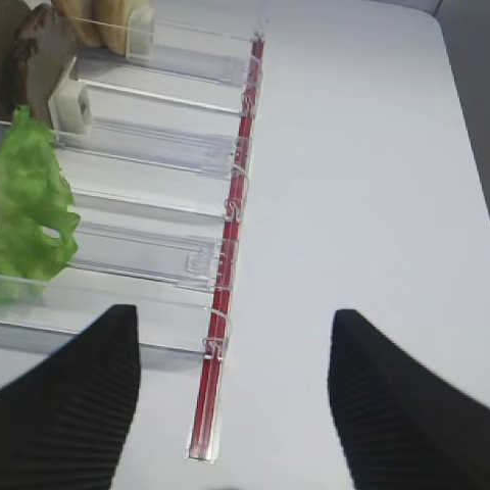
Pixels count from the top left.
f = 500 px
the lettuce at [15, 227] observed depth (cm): 27.5
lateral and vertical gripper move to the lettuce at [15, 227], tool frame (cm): left by 12.2, then down by 3.2
